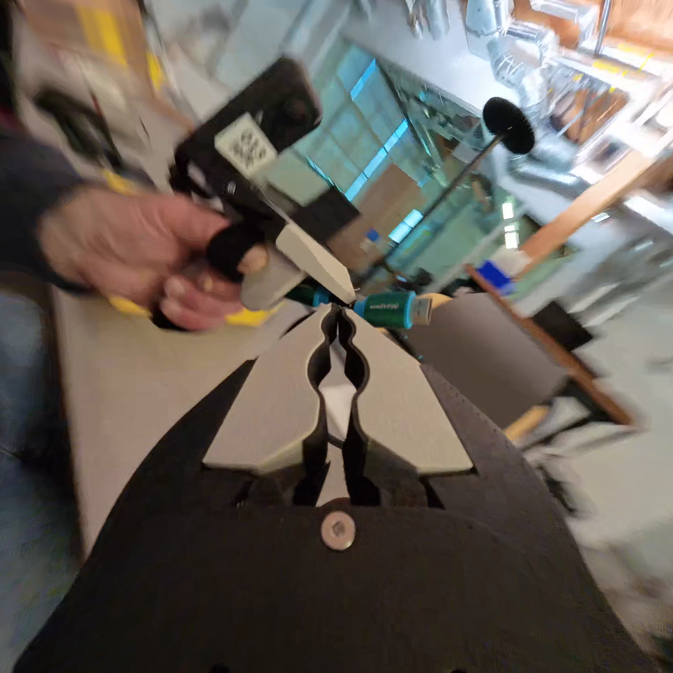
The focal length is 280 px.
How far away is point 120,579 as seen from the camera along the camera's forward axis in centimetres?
4.5

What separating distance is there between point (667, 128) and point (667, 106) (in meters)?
0.144

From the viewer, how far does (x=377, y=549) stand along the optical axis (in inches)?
1.86

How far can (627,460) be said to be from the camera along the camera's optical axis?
11.315 feet

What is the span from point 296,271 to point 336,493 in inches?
16.49

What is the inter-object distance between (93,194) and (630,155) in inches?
136.62

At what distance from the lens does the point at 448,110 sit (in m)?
4.080

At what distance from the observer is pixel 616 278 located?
3.441 m

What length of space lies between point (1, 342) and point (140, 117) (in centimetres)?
125.6

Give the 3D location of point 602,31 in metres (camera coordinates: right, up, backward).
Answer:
(2.001, 2.300, -2.128)

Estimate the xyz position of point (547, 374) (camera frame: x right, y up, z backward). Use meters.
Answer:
(0.474, -0.085, -0.634)

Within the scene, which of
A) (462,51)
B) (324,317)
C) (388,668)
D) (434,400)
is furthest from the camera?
(462,51)

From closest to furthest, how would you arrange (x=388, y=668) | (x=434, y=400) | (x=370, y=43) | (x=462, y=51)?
(x=388, y=668), (x=434, y=400), (x=462, y=51), (x=370, y=43)

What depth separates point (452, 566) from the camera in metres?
0.045

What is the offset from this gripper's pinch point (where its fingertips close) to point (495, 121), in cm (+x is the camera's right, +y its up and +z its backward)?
(99.2, 132.8, -161.4)

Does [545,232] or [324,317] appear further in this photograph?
[545,232]

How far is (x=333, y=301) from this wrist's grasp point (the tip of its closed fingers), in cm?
2.1

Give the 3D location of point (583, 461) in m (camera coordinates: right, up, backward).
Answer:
(3.200, -1.622, -3.654)

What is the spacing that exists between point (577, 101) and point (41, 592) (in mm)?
4830

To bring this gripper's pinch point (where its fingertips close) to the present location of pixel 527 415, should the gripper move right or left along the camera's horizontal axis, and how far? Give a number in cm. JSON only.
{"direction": "right", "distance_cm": 36.8}

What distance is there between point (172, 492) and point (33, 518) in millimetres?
325

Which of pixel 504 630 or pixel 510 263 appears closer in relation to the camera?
pixel 504 630

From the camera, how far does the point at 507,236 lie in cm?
406.7

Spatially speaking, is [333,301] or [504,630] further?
[333,301]

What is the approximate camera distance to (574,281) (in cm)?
341.8

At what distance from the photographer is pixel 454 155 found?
3498 millimetres

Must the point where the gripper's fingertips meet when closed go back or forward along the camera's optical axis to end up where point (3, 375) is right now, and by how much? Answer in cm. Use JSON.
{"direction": "forward", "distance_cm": 13.0}
